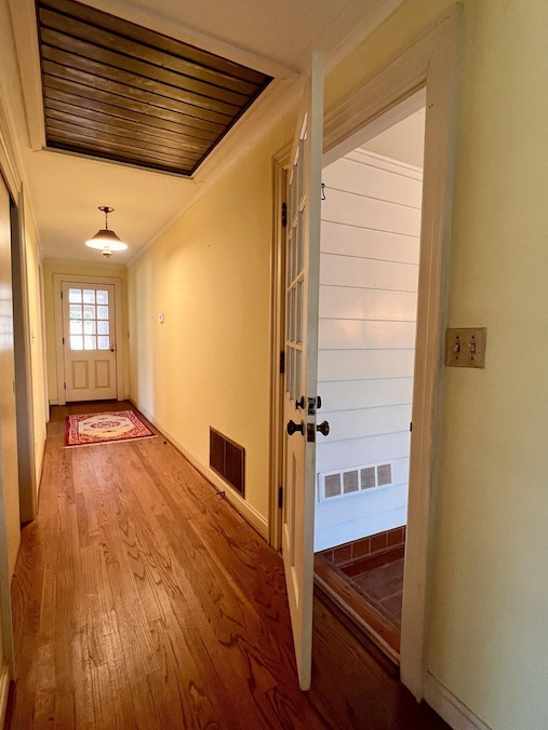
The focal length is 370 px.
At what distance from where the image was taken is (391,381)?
2.53m

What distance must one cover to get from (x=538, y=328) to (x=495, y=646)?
879 mm

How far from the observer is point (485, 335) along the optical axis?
1075mm

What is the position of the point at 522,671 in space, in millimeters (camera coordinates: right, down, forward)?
(642, 798, 998)

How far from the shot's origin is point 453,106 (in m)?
1.11

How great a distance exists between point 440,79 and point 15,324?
246 centimetres

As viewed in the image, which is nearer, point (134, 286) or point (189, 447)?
point (189, 447)

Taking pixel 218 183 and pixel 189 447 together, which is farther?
pixel 189 447

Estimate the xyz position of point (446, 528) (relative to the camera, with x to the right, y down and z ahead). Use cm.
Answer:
(54, 51, 119)

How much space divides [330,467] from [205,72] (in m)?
2.19

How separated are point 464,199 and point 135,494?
2.70 meters

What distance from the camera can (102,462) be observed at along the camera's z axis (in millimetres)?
3339

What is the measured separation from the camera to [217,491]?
2766 millimetres

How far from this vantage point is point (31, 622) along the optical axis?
148 centimetres

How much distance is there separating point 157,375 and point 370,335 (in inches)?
113

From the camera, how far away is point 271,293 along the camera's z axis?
80.4 inches

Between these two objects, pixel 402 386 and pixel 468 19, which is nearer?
pixel 468 19

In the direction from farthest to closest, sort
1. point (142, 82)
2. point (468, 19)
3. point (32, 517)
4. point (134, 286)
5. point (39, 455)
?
point (134, 286)
point (39, 455)
point (32, 517)
point (142, 82)
point (468, 19)

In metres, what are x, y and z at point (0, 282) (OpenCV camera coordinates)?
(-1.32, -0.40, 1.67)

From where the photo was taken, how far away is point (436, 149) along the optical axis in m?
1.15

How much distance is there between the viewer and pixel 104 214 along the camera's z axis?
350 cm

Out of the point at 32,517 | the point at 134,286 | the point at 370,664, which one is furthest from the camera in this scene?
the point at 134,286

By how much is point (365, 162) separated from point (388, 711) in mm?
2629
